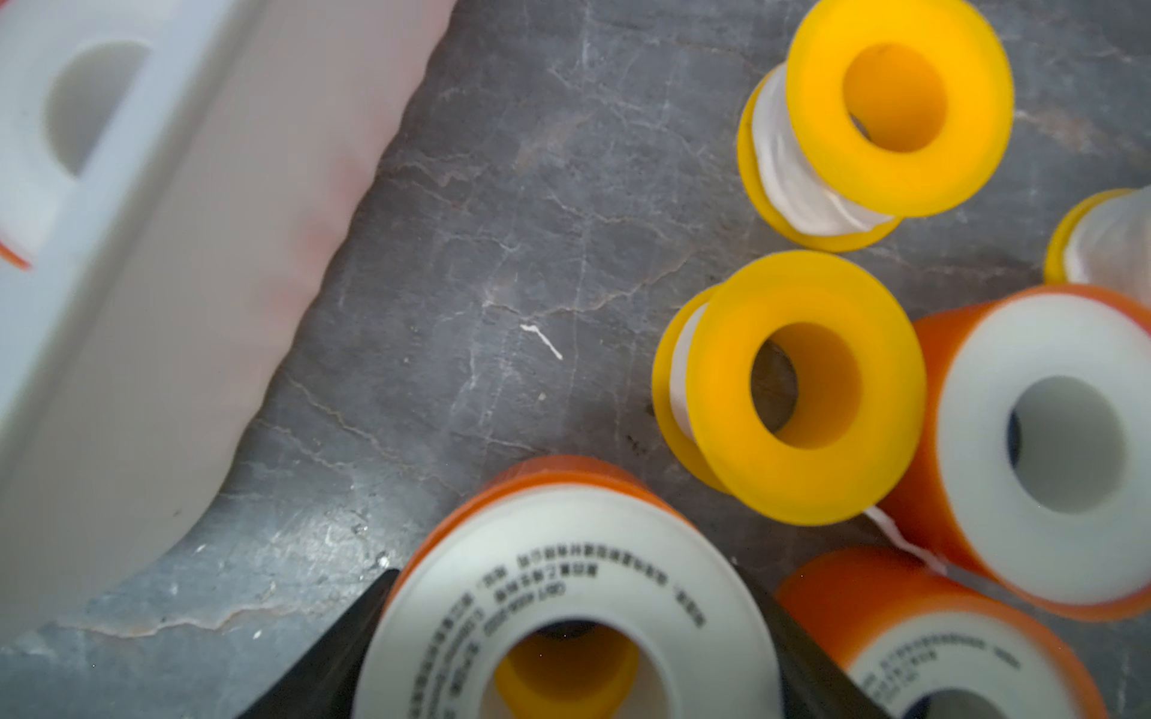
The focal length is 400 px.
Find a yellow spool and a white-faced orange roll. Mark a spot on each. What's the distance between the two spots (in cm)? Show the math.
Yellow spool: at (813, 473), depth ≈ 9.1 cm
White-faced orange roll: at (1021, 495), depth ≈ 9.3 cm
Offset in the image plane ≈ 5.0 cm
Depth offset = 9.3 − 9.1 = 0.2 cm
Total distance = √(offset in the image plane² + depth offset²) = √(5.0² + 0.2²) = 5.0 cm
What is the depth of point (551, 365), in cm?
11.4
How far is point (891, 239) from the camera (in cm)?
12.2
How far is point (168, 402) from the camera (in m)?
0.07
